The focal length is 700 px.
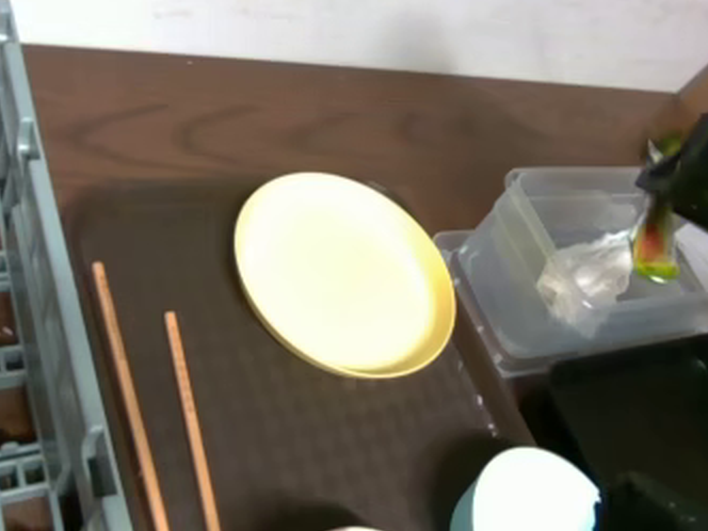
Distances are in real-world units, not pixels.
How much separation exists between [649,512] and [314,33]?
637 millimetres

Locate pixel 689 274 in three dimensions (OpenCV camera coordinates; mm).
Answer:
(348, 9, 765)

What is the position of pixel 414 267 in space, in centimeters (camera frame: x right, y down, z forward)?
(4.8, 0.2, 58.2)

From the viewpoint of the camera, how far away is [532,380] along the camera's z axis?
579 millimetres

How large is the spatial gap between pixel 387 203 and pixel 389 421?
0.190m

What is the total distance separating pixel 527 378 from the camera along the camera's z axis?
0.579m

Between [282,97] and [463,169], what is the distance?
197mm

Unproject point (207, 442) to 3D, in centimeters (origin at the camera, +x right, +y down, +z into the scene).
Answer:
(-9.1, 10.9, 41.9)

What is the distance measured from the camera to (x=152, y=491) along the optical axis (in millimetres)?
384

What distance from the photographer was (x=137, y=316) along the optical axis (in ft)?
1.457

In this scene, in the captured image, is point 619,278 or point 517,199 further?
point 619,278

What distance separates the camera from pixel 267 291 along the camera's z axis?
0.503 meters

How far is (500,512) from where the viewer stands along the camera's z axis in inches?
18.61

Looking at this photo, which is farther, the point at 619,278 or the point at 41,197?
the point at 619,278

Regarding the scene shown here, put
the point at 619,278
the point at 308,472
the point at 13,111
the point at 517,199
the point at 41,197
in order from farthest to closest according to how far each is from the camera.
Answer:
the point at 619,278
the point at 517,199
the point at 308,472
the point at 13,111
the point at 41,197

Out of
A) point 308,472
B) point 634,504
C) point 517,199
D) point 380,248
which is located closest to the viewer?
point 634,504

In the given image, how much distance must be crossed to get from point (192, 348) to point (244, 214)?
0.116 metres

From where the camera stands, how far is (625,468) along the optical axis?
0.573m

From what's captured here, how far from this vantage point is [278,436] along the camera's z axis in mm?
444

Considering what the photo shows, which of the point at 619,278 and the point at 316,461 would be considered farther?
the point at 619,278

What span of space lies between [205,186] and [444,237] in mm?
220

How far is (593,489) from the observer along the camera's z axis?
1.598 ft

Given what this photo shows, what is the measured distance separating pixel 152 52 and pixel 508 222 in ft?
1.118
